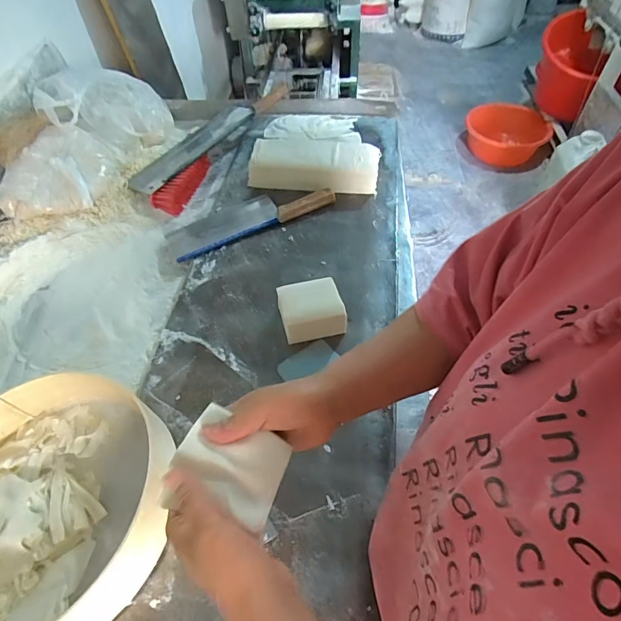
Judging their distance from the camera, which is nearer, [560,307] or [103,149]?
[560,307]

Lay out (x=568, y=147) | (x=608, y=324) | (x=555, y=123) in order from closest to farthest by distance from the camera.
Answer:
1. (x=608, y=324)
2. (x=568, y=147)
3. (x=555, y=123)

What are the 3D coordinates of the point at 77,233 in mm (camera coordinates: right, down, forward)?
(-436, -144, 791)

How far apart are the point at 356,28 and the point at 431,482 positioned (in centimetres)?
210.7

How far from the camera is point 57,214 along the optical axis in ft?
2.592

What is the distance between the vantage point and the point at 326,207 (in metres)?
0.800

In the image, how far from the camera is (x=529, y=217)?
33.4cm

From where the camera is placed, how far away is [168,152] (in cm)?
94.7

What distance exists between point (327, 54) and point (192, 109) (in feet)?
5.181

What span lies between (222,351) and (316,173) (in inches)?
15.90

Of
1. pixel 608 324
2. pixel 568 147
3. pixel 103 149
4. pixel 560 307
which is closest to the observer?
pixel 608 324

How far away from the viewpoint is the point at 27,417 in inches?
22.63

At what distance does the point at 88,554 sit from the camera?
18.24 inches

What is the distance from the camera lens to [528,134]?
1.971 meters

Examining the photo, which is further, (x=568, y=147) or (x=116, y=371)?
(x=568, y=147)

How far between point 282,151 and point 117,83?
1.345ft

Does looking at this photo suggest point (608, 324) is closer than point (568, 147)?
Yes

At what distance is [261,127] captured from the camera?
0.999 metres

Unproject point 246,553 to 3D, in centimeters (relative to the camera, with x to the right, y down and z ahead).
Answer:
(-4.5, 17.1, 29.8)

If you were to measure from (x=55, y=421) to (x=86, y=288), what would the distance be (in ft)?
0.853

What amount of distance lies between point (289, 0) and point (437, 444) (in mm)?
1868

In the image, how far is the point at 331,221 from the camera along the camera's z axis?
0.778 m

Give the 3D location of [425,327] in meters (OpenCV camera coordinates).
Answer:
(0.111, 0.016, 0.407)
